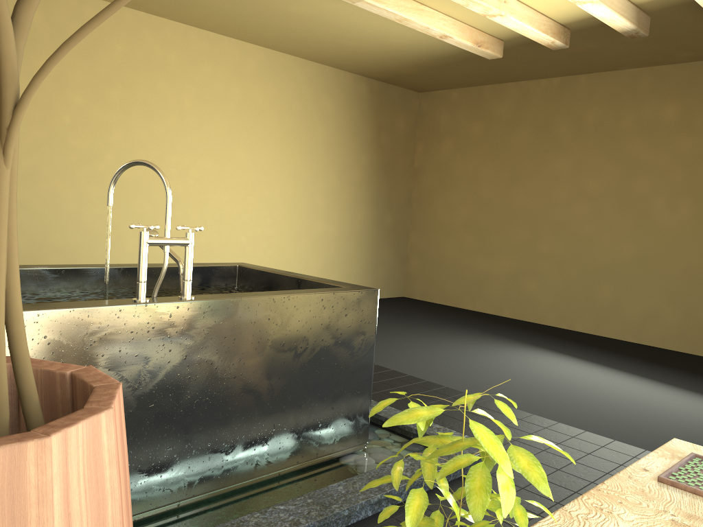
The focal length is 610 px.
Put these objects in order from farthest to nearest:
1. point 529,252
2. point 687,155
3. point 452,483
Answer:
point 529,252 > point 687,155 > point 452,483

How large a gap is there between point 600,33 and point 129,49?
392cm

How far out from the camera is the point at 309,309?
7.95 feet

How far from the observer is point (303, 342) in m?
2.42

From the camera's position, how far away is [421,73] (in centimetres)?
675

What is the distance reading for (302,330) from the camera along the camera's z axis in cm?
241

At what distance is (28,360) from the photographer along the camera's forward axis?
0.35m

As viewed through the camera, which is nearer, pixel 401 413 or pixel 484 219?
pixel 401 413

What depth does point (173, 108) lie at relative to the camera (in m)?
5.52

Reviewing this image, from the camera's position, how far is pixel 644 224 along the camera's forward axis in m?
5.86

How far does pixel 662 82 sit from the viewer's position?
575 centimetres

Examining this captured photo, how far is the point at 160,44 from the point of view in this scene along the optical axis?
17.6 ft

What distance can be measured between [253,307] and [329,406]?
2.01ft

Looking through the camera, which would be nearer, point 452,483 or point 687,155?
point 452,483

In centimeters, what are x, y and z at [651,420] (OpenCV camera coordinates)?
(174, 96, 354)

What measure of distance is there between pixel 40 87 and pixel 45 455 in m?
5.19

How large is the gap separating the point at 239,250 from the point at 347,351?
377cm

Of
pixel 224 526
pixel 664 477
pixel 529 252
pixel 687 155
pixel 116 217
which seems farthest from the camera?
pixel 529 252

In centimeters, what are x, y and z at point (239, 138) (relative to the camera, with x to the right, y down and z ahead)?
(-111, -114, 603)

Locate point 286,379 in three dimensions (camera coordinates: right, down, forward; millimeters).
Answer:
(-253, 490, 2376)

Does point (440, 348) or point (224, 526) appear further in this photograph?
point (440, 348)

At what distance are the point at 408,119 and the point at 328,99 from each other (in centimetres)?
137

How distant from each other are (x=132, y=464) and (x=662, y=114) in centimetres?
562
